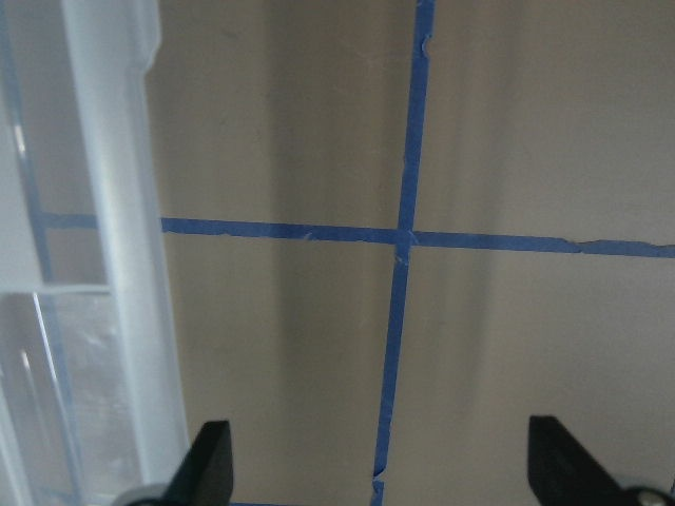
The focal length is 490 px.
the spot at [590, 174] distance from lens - 0.301 meters.
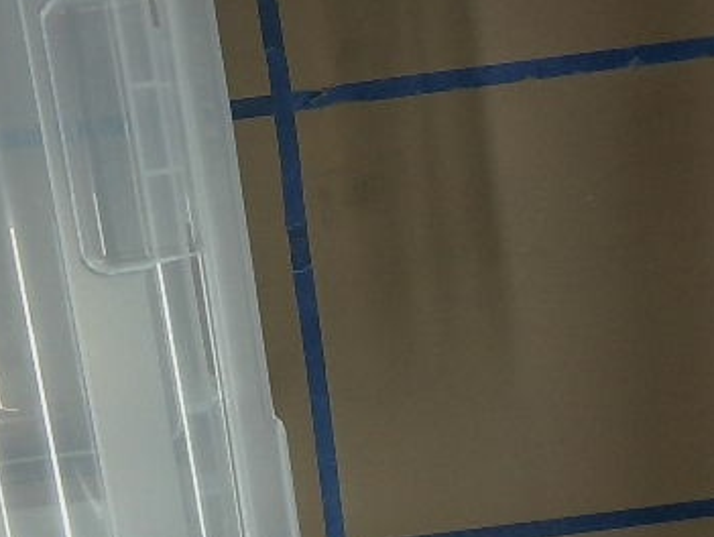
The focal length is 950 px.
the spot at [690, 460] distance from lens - 0.509 meters.
